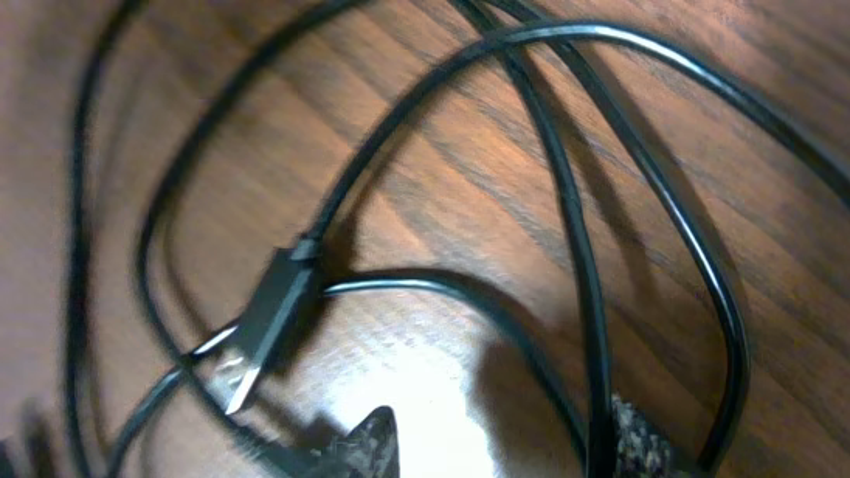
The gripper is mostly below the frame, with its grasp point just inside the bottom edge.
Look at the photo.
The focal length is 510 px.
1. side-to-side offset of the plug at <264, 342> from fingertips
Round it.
Left 2 in
